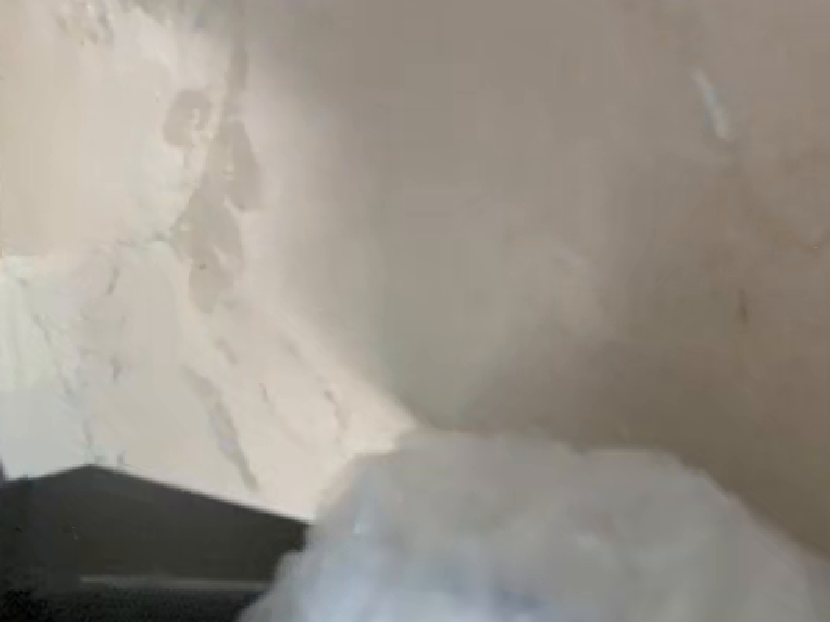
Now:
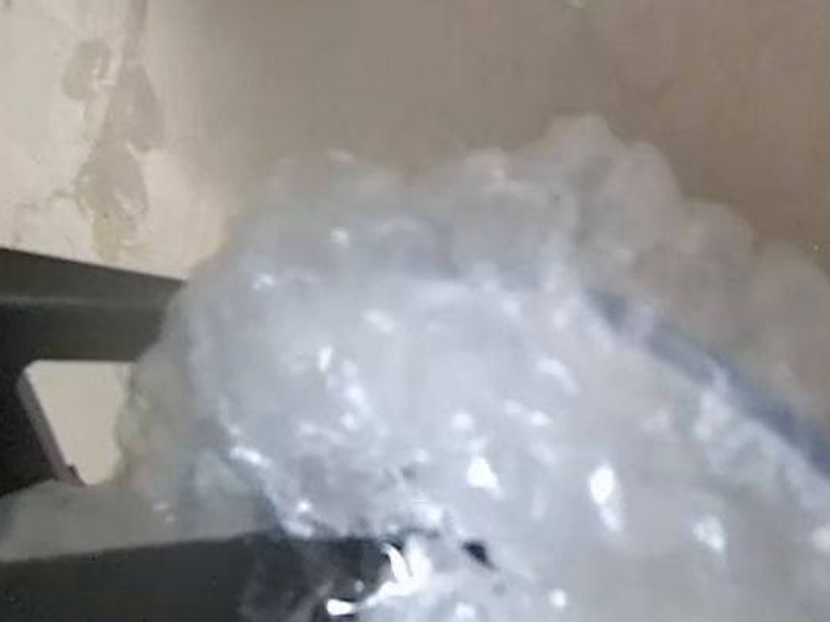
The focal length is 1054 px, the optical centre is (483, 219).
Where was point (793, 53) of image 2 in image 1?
out of view
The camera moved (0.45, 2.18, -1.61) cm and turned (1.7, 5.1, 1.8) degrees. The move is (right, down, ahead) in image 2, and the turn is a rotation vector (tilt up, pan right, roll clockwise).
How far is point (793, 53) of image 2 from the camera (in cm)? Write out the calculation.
Same point in image 1: out of view, so can't triangulate
Depth by eye ≈ 12.8 cm
